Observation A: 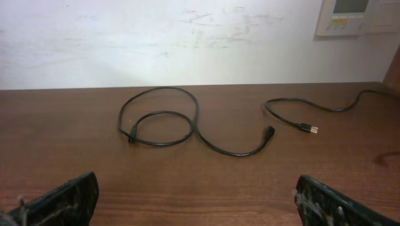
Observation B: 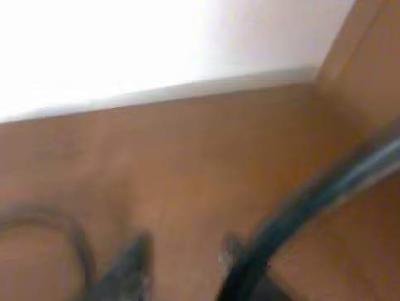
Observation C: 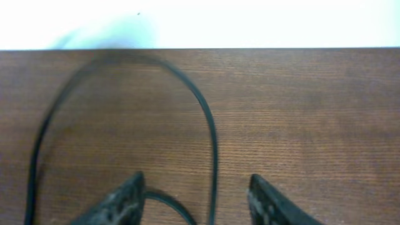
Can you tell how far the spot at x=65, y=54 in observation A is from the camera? roughly 22.6 in
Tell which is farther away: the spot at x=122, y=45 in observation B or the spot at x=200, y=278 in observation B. the spot at x=122, y=45 in observation B
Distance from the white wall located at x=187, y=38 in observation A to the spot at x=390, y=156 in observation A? roughly 19.5 in
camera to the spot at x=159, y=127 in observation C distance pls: roughly 8.4 in
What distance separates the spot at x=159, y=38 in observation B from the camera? roughly 9.6 in
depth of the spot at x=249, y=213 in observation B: roughly 8.5 in
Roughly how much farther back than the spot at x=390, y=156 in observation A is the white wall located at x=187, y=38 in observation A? roughly 8.3 in
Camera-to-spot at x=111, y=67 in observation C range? roughly 9.9 in
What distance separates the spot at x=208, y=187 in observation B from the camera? roughly 8.9 in
